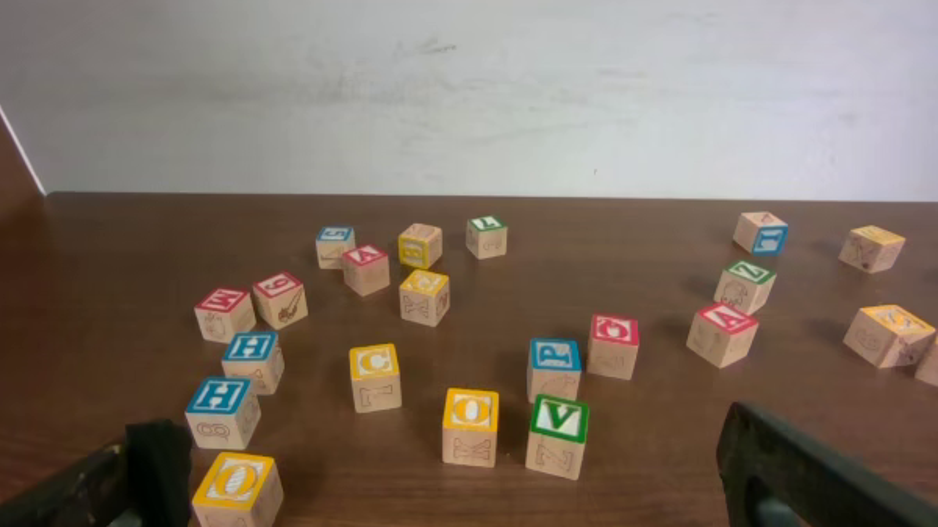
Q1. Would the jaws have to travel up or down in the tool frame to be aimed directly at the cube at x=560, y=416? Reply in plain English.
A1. To aim directly at the cube at x=560, y=416, the end effector must shift, in its own frame, down.

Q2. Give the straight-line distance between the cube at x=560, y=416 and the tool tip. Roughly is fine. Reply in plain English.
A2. From the fingertips, the distance to the cube at x=560, y=416 comes to 205 mm.

